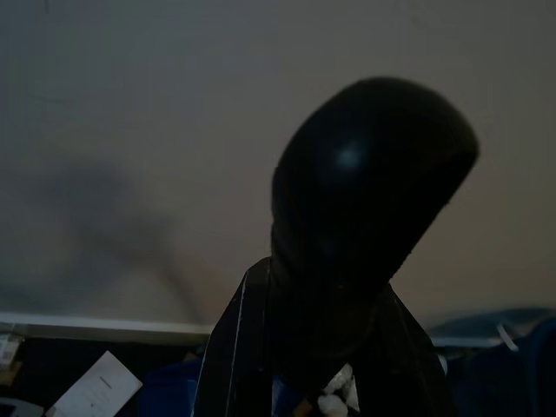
**Find the distance between pixel (x=134, y=229) and the camera. Use cm. Just the number.**
37.6

**I want to know how far pixel (x=116, y=87) is from the camera. Use cm. Just the number.**
23.6

**pixel (x=122, y=273) or pixel (x=317, y=29) nearer to camera**
pixel (x=317, y=29)

**Determine whether pixel (x=279, y=53) is located at a distance greater than 50 centimetres from the camera.**
No

**Find the depth of pixel (x=163, y=245). Use cm. Just the number.**
39.7

**What's the length of the vector from pixel (x=148, y=222) to pixel (x=122, y=273) (cm)? Just the number.**
13.6

